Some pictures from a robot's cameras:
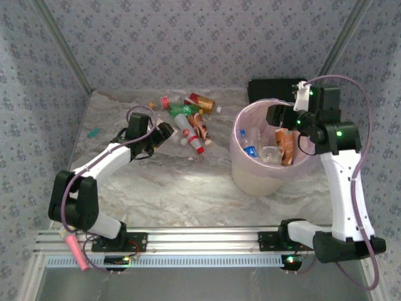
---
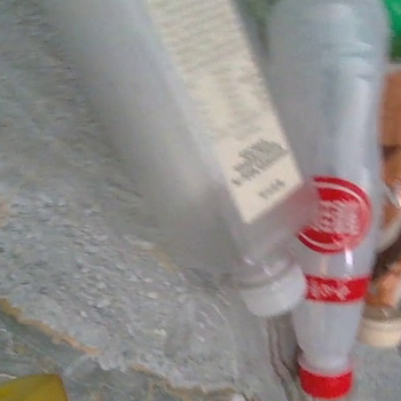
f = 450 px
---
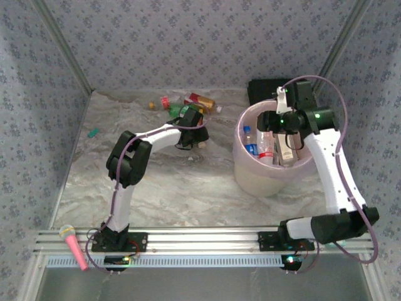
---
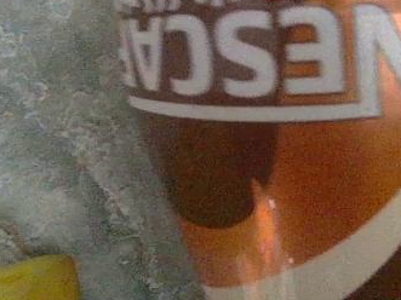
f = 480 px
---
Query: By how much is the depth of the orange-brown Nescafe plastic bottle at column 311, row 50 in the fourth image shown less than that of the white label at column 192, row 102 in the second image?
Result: 9.2 centimeters
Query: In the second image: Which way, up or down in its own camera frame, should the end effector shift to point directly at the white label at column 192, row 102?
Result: up
